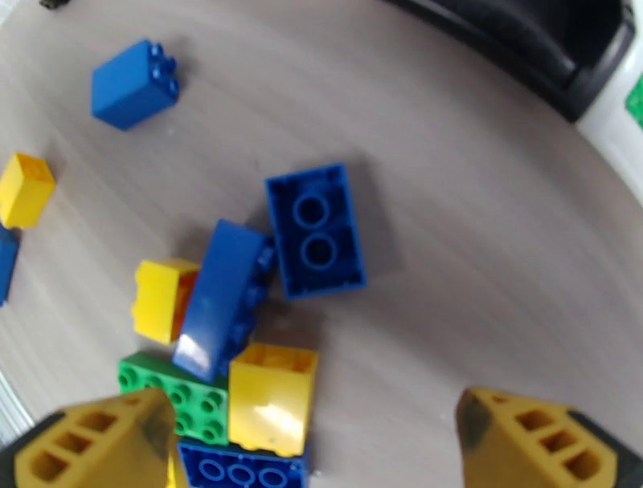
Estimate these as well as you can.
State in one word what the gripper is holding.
Nothing
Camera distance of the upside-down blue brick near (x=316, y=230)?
I'd say 5.2 in.
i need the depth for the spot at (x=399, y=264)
The spot at (x=399, y=264) sits about 5.8 in away.
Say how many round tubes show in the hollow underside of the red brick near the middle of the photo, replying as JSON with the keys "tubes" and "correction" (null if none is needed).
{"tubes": 2, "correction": "The brick near the middle showing its hollow underside is blue, not red."}
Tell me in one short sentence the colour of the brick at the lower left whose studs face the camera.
The brick is green.
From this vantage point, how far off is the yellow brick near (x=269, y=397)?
Around 4.7 in.
